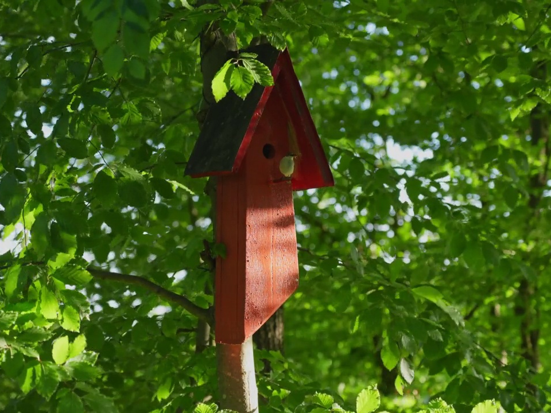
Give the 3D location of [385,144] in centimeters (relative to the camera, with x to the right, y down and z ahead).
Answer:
(106, -60, 1313)

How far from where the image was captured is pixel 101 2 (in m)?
2.45

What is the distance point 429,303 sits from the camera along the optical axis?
5.75 meters

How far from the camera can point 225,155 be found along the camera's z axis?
399 centimetres

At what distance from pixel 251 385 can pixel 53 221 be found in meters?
1.00

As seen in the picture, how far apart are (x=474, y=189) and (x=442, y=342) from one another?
5.82m

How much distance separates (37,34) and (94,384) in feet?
12.7

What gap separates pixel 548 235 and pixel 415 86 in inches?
205

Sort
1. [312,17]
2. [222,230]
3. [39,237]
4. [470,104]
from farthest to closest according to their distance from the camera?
1. [470,104]
2. [312,17]
3. [222,230]
4. [39,237]

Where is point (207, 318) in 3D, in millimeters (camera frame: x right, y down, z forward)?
(-222, 364, 4447)

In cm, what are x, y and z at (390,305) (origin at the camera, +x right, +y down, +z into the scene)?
(41, 35, 485)

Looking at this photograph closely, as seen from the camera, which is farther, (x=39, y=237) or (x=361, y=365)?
(x=361, y=365)

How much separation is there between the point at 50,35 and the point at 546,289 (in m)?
4.68

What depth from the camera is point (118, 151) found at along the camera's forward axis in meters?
5.70

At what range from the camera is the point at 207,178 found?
543cm

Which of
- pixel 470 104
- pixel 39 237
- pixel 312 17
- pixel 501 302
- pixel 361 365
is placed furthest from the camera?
pixel 361 365

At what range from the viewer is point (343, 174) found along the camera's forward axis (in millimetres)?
6471

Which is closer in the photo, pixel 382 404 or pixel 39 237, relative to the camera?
pixel 39 237

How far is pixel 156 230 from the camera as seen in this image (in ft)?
18.6

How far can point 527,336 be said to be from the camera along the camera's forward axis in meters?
11.2

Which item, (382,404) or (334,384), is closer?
(382,404)

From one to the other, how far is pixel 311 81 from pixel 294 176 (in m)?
9.43

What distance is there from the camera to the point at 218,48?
4411 millimetres
